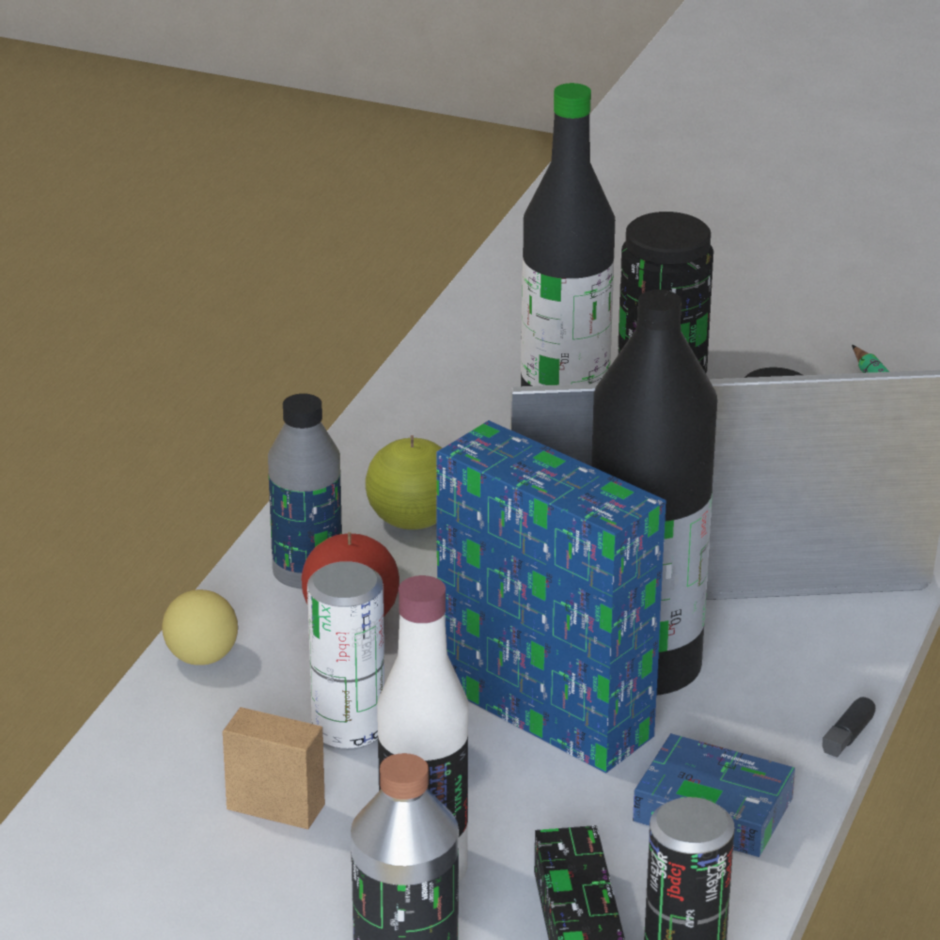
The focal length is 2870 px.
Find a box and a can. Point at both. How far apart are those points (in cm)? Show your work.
Box: at (551, 592), depth ≈ 200.8 cm
Can: at (346, 652), depth ≈ 202.1 cm
Gap in the image plane ≈ 15.0 cm
Depth gap = 202.1 − 200.8 = 1.3 cm
Distance = √(gap in the image plane² + depth gap²) = √(15.0² + 1.3²) = 15.1 cm
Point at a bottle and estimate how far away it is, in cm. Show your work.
Location: (568, 258)
Edges: (523, 234), (614, 235)
Size in pixels = √((614 − 523)² + (235 − 234)²) = 91 px
Physical size ≈ 7.5 cm
Distance = focal length × physical size ÷ size in pixels = 2870 × 7.5 ÷ 91 = 236.5 cm
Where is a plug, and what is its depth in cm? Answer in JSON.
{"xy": [849, 726], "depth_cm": 207.1}
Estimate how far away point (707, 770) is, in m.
2.009
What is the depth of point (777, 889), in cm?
194.7
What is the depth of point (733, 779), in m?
2.000
